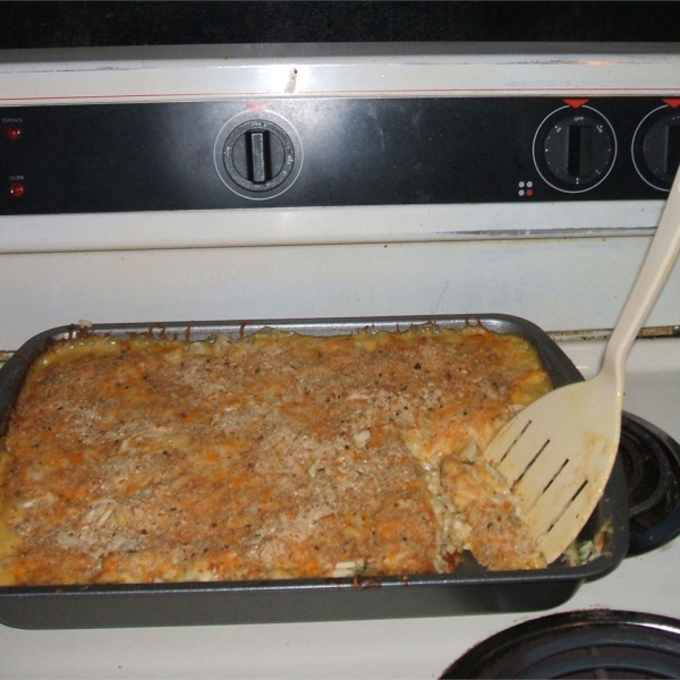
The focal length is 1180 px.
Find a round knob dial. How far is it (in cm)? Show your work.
Location: (257, 154)
Endpoints: (243, 111), (272, 197)
Size in pixels = √((272 - 243)² + (197 - 111)²) = 91 px
True size ≈ 6.5 cm
Distance = focal length · true size / size in pixels = 1180 · 6.5 / 91 = 84.3 cm
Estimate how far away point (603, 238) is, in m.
0.902
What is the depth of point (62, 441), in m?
0.825
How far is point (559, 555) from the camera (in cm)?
75.6
